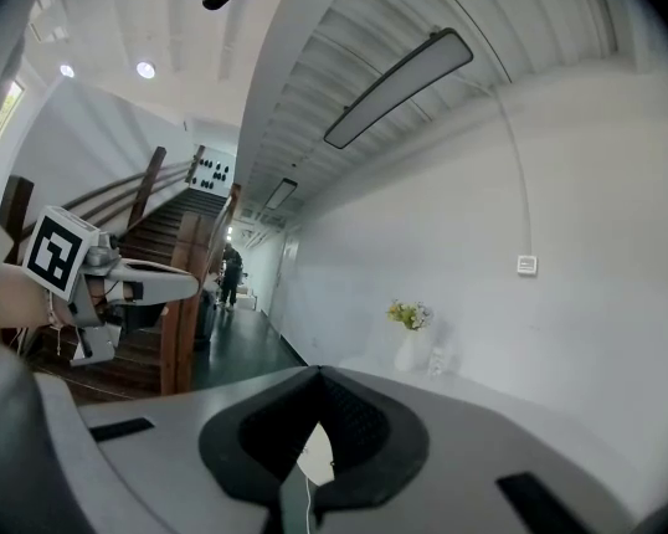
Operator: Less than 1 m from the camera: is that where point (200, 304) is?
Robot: Nope
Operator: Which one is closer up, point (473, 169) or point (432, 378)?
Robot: Point (432, 378)
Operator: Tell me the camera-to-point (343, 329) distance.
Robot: 1.71 m
